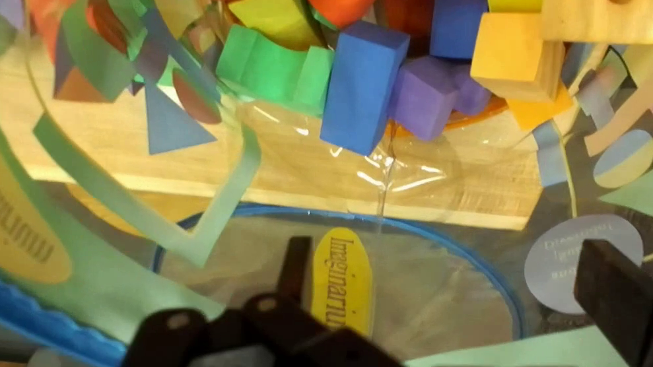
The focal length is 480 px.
sensor-to-point (304, 144) distance: 42.0cm
the blue block at (362, 88) depth: 30.6cm
farther from viewpoint point (403, 79) vs point (632, 204): point (403, 79)
